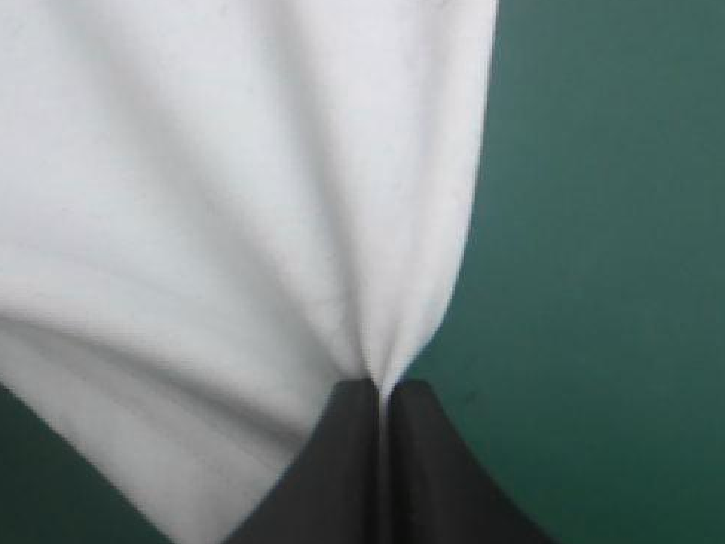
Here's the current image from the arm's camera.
(1) More than 70 centimeters between the camera and the spot at (x=496, y=428)? Reply YES or NO.
Solution: NO
(2) distance camera the spot at (x=268, y=510)
(in centimeters) No need to be exact. Digits only.
Solution: 8
(3) What's the depth to the spot at (x=583, y=372)? (in centimeters) No need to be exact. Digits only.
Solution: 27
(4) Please report the distance between the lens and the spot at (x=712, y=523). (in centimeters) No need to be exact. Digits only.
Solution: 28
(5) The spot at (x=61, y=501) closer than 14 centimeters to the lens? Reply YES or NO.
Solution: NO
(6) Length of the straight line joining the spot at (x=581, y=433) and the spot at (x=61, y=501)? (in centimeters) No need to be exact. Digits only.
Solution: 19
